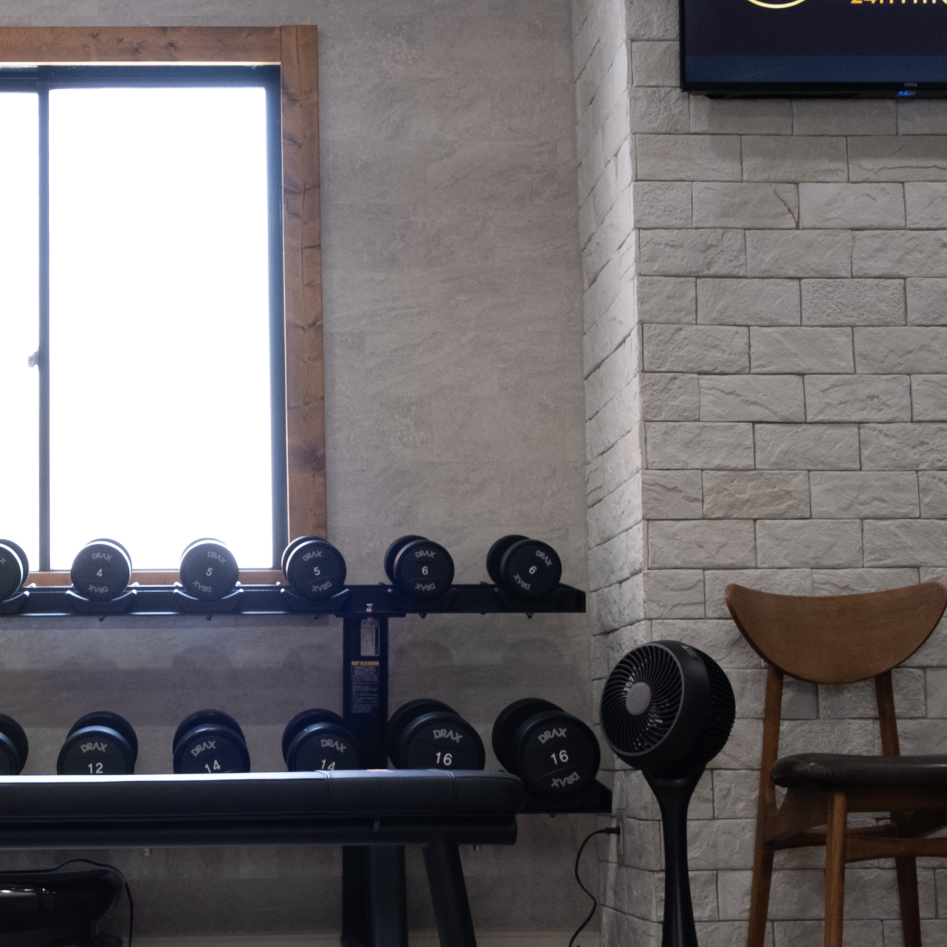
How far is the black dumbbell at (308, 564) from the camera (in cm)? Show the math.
Edge pixels: (278, 567), (346, 567)
True size ≈ 14.1 cm
Size in pixels = 346 - 278 = 68 px
Focal length ≈ 1770 px
Depth = focal length × true size / size in pixels = 1770 × 14.1 / 68 = 367.0 cm
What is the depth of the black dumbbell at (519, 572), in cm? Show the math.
Edge pixels: (486, 568), (562, 568)
True size ≈ 16.9 cm
Size in pixels = 562 - 486 = 76 px
Depth = focal length × true size / size in pixels = 1770 × 16.9 / 76 = 393.6 cm
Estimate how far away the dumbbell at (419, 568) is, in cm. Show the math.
Edge pixels: (384, 567), (454, 567)
True size ≈ 15.6 cm
Size in pixels = 454 - 384 = 70 px
Depth = focal length × true size / size in pixels = 1770 × 15.6 / 70 = 394.5 cm
